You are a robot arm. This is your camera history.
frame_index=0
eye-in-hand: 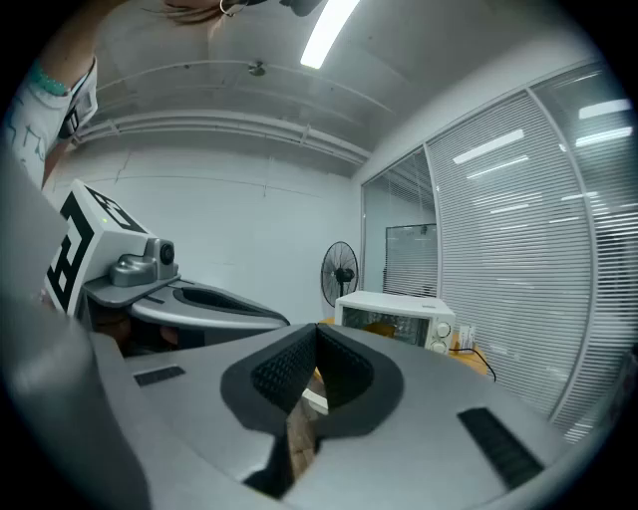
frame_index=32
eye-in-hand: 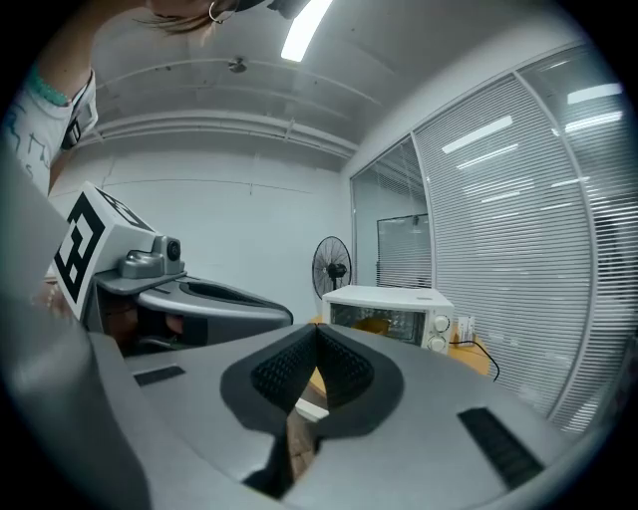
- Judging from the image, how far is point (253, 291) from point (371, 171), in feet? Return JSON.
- {"value_ft": 6.8}
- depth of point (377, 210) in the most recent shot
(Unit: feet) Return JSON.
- {"value_ft": 5.4}
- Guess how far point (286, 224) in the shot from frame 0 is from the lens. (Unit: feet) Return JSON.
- {"value_ft": 6.4}
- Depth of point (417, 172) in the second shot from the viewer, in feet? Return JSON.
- {"value_ft": 3.7}
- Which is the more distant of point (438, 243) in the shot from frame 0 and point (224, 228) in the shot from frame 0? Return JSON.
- {"value": "point (224, 228) in the shot from frame 0"}
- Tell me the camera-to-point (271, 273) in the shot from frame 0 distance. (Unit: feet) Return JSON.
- {"value_ft": 6.1}
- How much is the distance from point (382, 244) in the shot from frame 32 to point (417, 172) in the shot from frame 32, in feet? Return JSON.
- {"value_ft": 2.7}
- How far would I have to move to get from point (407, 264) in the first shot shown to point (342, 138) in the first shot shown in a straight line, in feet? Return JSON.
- {"value_ft": 6.5}
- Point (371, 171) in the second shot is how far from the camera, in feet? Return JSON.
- {"value_ft": 5.6}
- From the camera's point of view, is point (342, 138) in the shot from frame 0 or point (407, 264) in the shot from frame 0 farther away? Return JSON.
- {"value": "point (342, 138) in the shot from frame 0"}
